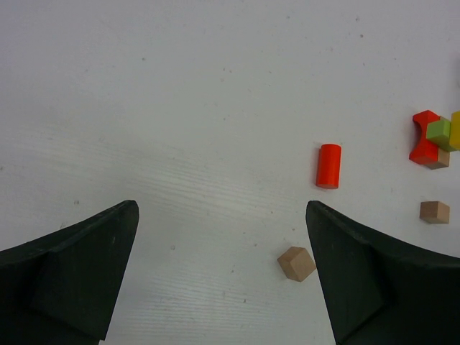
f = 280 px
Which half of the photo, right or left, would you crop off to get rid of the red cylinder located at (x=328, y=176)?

right

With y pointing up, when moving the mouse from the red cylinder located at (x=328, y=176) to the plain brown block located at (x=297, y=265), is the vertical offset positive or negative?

negative

